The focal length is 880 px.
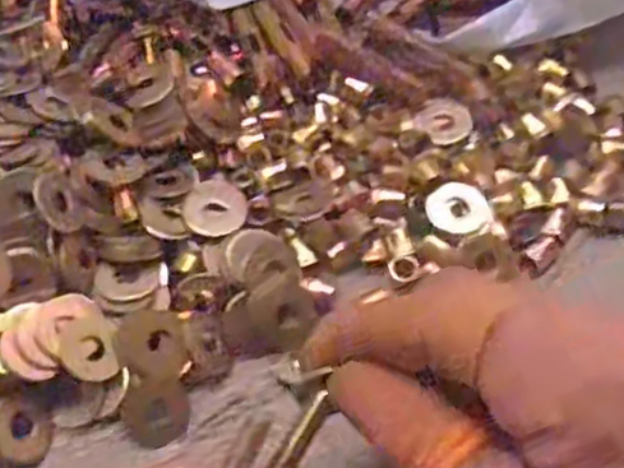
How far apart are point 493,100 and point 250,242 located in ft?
0.362

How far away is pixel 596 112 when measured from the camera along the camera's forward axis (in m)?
0.341

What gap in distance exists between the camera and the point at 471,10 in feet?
1.149

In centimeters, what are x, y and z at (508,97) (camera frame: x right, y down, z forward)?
(7.3, -5.1, 34.0)

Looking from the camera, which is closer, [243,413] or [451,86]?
[243,413]

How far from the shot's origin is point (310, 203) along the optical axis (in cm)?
31.1

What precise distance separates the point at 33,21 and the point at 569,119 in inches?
8.05

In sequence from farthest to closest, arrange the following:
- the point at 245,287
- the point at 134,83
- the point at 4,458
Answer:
the point at 134,83
the point at 245,287
the point at 4,458

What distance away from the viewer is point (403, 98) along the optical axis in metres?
0.339

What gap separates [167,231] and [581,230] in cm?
14.1

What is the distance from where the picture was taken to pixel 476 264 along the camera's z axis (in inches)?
11.90

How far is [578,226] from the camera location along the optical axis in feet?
1.031

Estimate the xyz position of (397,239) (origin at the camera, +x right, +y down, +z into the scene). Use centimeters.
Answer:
(2.9, 0.2, 31.0)

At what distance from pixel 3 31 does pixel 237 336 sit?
0.146 m

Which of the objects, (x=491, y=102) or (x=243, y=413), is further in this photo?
(x=491, y=102)

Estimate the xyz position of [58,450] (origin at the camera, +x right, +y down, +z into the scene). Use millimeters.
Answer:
(-79, 67, 269)

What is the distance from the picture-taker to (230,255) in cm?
29.5

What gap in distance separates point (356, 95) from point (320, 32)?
0.101ft

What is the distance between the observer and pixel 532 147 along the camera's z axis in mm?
325

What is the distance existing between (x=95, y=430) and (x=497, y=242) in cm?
14.7

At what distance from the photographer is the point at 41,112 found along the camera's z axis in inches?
11.64

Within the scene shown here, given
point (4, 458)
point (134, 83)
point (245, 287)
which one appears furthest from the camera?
point (134, 83)

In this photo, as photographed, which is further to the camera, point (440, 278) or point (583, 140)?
point (583, 140)
